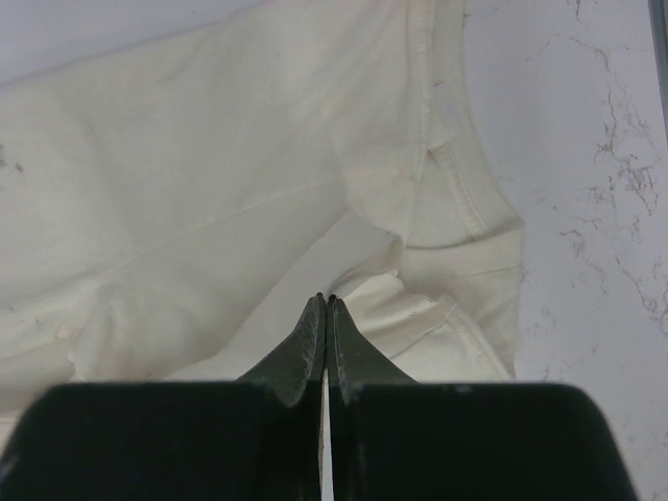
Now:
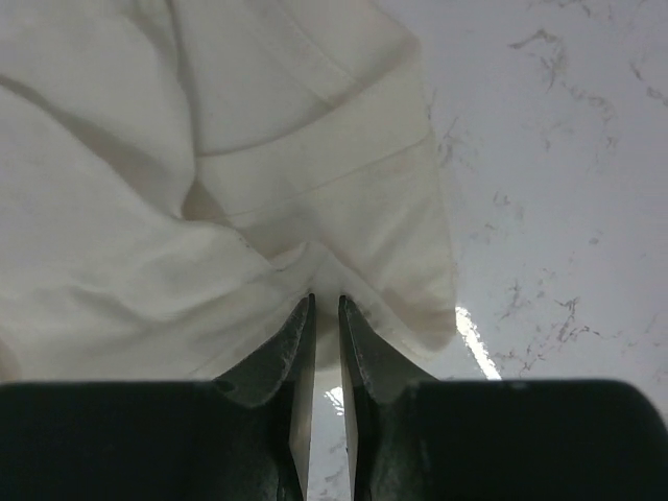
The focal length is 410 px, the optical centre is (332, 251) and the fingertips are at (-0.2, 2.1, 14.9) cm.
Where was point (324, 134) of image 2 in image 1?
[468, 251]
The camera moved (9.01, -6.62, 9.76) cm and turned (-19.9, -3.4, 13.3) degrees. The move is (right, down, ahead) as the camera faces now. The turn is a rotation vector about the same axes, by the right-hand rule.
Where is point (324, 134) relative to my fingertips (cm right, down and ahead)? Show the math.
Match in image 1: (468, 251)
Lens distortion: small
Corrected for the turn = (468, 251) rotated by (19.9, 3.4, -13.3) degrees = (486, 63)
Parallax in x = 486 - 324 = 162 px
Pixels from centre = 486 - 332 = 154 px
Depth = (focal length * move right - pixels from centre * move ahead) / parallax = (410 * 9.01 - 154 * 9.76) / 162 = (3694.1 - 1503.04) / 162 = 2191.06 / 162 = 13.5 cm
Right of the camera = (x - centre x) * depth / focal length = (324 - 332) * 13.5 / 410 = -0.3 cm
Down from the camera = (y - centre y) * depth / focal length = (134 - 251) * 13.5 / 410 = -3.9 cm
From the fingertips = (right, down, depth) - fingertips = (-0.3, -3.9, 13.5) - (-0.2, 2.1, 14.9) = (-0.1, -6.0, -1.4) cm
Between the fingers? no
